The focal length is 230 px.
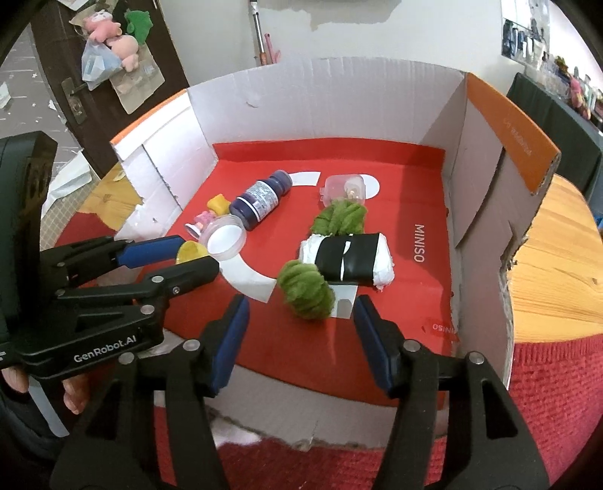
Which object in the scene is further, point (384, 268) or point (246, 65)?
point (246, 65)

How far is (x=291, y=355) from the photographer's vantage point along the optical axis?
0.125 metres

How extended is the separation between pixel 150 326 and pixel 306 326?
0.293 feet

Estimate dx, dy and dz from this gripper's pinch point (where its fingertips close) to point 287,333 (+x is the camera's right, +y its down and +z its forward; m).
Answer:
(-0.008, 0.020, 0.005)

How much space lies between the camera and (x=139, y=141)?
162 mm

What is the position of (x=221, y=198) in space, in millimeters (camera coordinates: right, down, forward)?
(-72, -39, 204)

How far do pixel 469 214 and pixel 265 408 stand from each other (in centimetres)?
17.2

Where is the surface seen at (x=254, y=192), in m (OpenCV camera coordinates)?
(-0.036, -0.040, 0.184)

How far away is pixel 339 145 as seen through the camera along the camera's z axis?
0.211m

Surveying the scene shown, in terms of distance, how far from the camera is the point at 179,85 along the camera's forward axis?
109.0 centimetres

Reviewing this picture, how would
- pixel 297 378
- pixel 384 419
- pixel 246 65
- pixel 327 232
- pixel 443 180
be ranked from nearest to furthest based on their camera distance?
pixel 384 419 → pixel 297 378 → pixel 327 232 → pixel 443 180 → pixel 246 65

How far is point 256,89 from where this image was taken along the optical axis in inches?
7.46

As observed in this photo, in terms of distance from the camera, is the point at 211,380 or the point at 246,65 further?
the point at 246,65

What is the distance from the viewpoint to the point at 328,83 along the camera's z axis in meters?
0.167

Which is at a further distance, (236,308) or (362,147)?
(362,147)

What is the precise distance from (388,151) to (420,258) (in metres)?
0.108

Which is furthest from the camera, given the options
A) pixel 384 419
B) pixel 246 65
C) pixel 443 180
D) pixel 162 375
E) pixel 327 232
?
pixel 246 65

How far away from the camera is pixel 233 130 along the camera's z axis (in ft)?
0.766

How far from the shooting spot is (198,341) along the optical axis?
0.076 meters

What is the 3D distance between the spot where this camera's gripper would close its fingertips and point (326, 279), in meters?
0.023

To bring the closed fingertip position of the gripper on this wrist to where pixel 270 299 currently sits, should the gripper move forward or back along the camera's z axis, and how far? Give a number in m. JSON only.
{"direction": "forward", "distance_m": 0.023}

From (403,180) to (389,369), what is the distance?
0.172m

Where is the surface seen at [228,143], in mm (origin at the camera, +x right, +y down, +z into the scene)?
(-83, -113, 246)

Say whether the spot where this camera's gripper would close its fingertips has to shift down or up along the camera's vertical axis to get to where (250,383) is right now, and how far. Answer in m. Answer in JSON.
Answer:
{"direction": "down", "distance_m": 0.040}

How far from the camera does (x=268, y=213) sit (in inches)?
7.69

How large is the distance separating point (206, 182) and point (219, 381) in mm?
236

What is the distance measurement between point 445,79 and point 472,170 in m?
0.075
